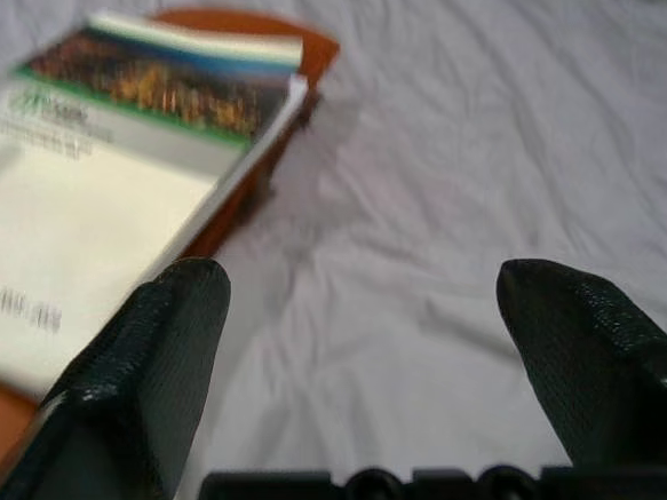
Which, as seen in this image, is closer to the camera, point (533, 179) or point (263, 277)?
point (263, 277)

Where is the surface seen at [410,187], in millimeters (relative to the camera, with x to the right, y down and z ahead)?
(78, -63, 468)

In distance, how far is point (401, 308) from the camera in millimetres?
328

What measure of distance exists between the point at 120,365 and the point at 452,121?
0.54 m

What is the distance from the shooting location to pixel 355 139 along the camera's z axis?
512mm

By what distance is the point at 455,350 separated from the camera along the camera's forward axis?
308mm

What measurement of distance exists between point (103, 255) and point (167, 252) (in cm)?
3.4

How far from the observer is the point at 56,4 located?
605mm

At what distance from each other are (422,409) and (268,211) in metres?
0.22

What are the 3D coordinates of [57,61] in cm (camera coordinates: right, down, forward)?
(-21.2, -14.5, 35.4)

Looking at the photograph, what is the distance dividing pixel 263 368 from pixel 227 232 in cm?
12.1

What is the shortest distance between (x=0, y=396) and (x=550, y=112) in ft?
1.95

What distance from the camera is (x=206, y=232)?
0.33 meters

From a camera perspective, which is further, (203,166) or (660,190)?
(660,190)

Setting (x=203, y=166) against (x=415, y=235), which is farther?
(x=415, y=235)

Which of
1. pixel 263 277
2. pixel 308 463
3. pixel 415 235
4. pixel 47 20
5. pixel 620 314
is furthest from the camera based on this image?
pixel 47 20

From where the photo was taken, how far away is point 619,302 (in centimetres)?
7.5

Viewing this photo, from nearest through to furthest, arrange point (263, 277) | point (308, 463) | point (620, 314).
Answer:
point (620, 314)
point (308, 463)
point (263, 277)

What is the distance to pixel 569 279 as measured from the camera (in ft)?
0.27

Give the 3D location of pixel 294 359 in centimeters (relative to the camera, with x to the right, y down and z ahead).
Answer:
(-2.5, 7.0, 29.5)

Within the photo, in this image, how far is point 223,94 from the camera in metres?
0.33

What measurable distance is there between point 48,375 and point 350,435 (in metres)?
0.16

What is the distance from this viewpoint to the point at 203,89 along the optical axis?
338mm
